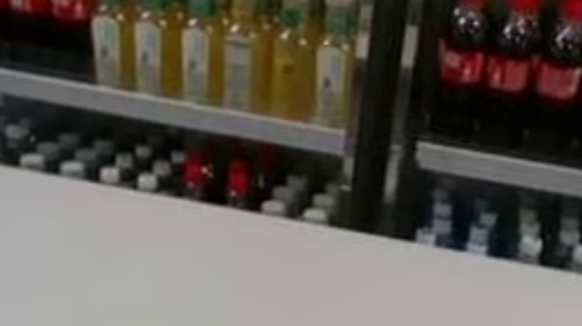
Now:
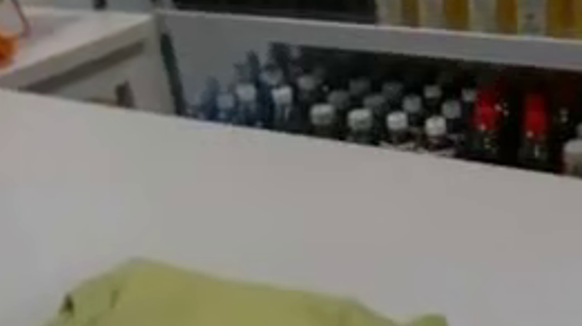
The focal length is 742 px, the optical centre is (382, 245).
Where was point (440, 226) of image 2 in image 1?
[184, 245]
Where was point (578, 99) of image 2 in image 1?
[272, 167]
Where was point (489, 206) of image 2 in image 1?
[220, 233]
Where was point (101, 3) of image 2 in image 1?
out of view
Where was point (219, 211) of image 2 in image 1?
out of view
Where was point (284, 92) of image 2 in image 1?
out of view
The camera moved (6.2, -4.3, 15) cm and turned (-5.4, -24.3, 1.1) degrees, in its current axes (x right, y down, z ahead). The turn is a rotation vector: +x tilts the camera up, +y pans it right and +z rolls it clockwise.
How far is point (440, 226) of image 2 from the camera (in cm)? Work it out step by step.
Match in image 1: (184, 245)
Lens distortion: small
With the camera's turn undone = (184, 245) rotated by (5.4, 24.3, -1.1) degrees = (504, 175)
Disparity in x = 504 − 440 = 64 px
Pixels from centre = 504 − 382 = 122 px
Depth = (focal length × move right − pixels from centre × move ahead) ÷ disparity = (742 × 6.2 − 122 × 15) ÷ 64 = (4600.4 − 1830) ÷ 64 = 2770.4 ÷ 64 = 43.3 cm
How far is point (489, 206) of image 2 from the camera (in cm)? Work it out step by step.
Match in image 1: (220, 233)
Lens distortion: small
With the camera's turn undone = (220, 233) rotated by (5.4, 24.3, -1.1) degrees = (539, 162)
Disparity in x = 539 − 489 = 50 px
Pixels from centre = 539 − 382 = 157 px
Depth = (focal length × move right − pixels from centre × move ahead) ÷ disparity = (742 × 6.2 − 157 × 15) ÷ 50 = (4600.4 − 2355) ÷ 50 = 2245.4 ÷ 50 = 44.9 cm
